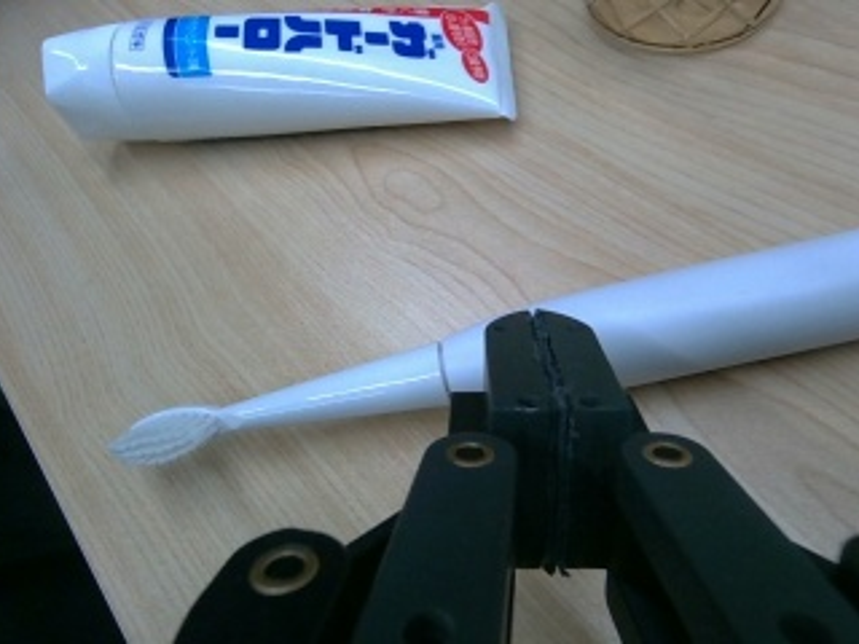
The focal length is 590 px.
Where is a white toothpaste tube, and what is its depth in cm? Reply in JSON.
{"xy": [253, 73], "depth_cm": 18.6}
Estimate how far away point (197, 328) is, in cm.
17.3
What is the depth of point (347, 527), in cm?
13.6
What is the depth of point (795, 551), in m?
0.055
